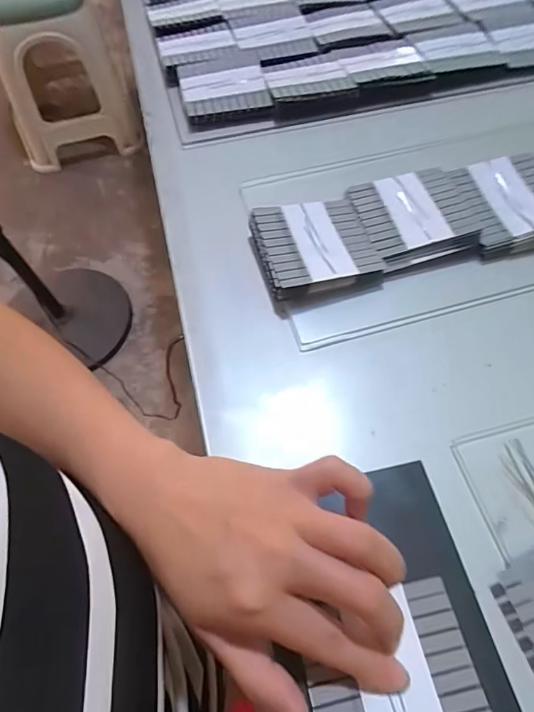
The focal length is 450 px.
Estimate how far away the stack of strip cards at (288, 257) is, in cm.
33.8
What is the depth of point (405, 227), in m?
0.34
